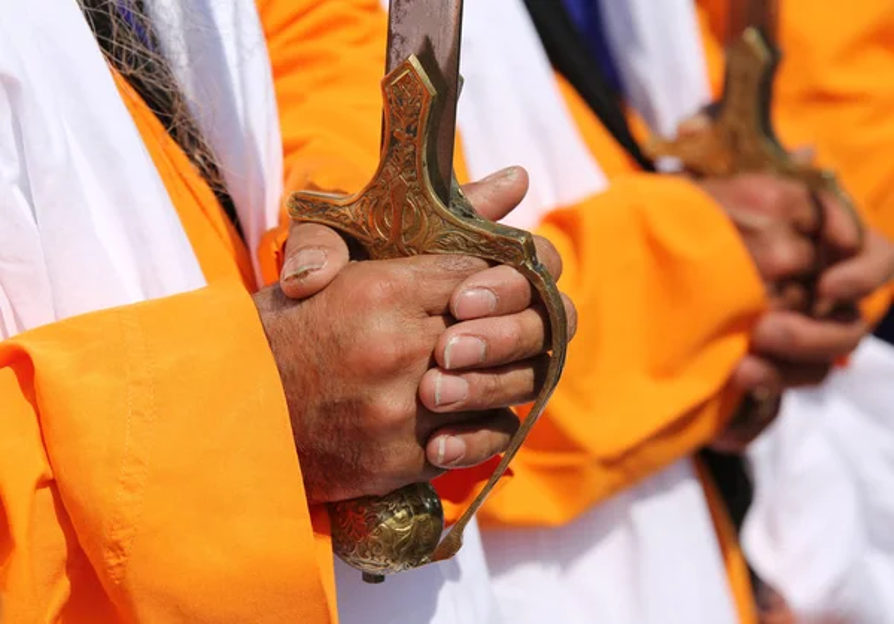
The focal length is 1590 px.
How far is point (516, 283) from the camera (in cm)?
55.2
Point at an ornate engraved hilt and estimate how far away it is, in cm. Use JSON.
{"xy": [401, 236], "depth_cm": 56.5}
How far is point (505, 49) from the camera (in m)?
0.782
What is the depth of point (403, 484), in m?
0.568
